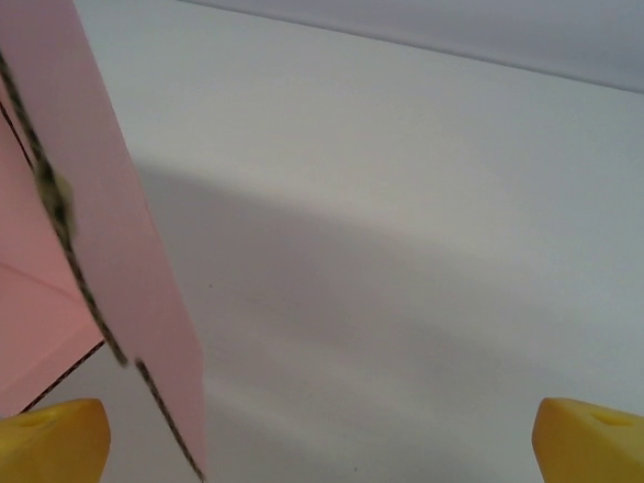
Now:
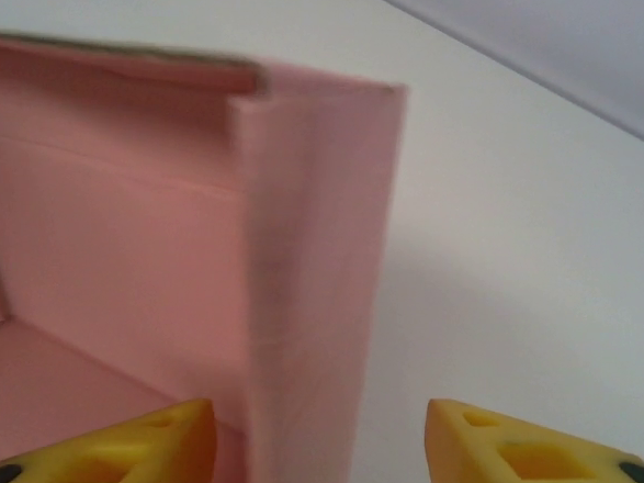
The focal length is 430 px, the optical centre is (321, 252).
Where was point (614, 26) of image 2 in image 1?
out of view
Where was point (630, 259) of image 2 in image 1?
[494, 147]
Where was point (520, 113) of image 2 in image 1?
[391, 67]
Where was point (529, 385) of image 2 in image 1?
[408, 249]
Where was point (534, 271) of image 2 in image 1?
[409, 171]
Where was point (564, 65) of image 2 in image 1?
[430, 26]
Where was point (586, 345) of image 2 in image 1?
[458, 212]
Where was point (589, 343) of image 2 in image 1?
[461, 210]
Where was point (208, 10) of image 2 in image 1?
[116, 54]
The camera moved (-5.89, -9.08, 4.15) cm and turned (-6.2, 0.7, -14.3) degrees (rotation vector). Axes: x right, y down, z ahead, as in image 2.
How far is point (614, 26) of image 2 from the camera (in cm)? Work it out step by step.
In image 1: out of view, so can't triangulate
Depth by eye ≈ 40.7 cm
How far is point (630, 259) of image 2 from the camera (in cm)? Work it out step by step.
In image 1: (494, 147)
Lens distortion: small
Without the rotation = (494, 147) rotated by (6.2, -0.7, 14.3) degrees = (519, 144)
Parallax in y = 144 − 259 = -115 px
Pixels from centre = 144 − 252 = -108 px
Depth = (focal length × move down − pixels from centre × move ahead) ÷ parallax = (430 × (-9.08) − (-108) × 4.15) ÷ (-115) = (-3904.4 − (-448.2)) ÷ (-115) = -3456.2 ÷ (-115) = 30.1 cm
